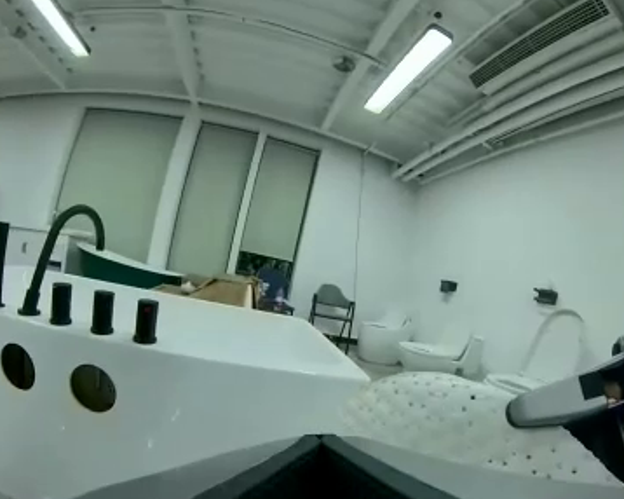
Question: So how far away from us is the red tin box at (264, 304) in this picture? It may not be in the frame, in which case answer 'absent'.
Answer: absent

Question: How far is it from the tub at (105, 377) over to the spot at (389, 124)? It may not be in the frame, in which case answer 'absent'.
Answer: ~3.70 m

